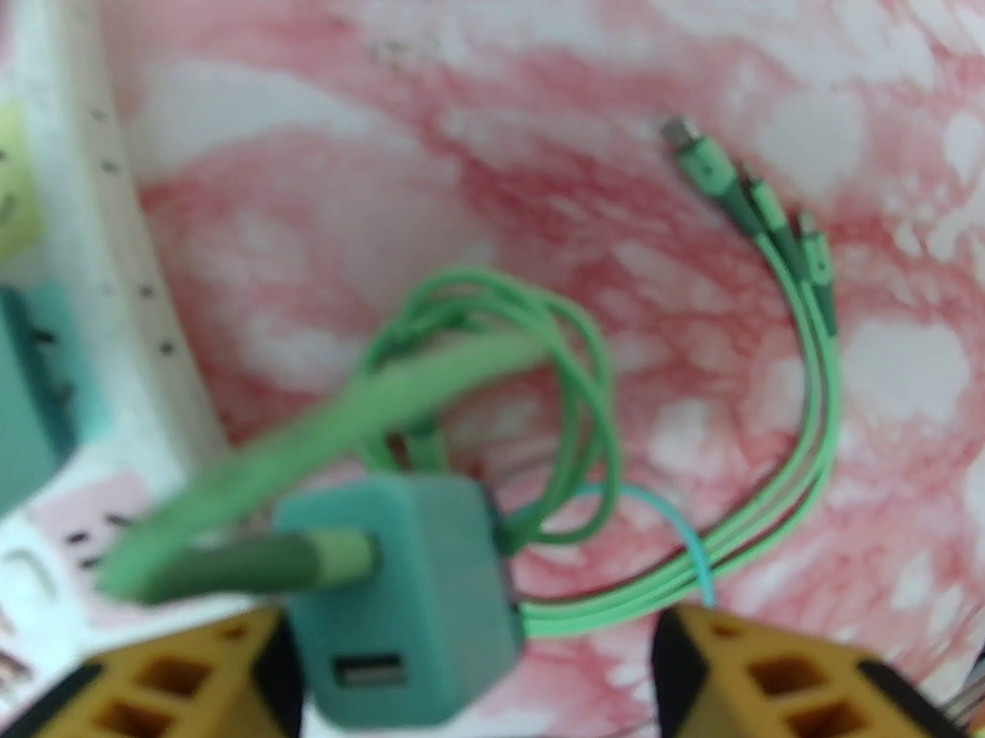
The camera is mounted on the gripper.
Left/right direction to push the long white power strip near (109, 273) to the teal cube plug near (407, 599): right.
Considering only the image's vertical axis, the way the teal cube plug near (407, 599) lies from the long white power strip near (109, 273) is down.
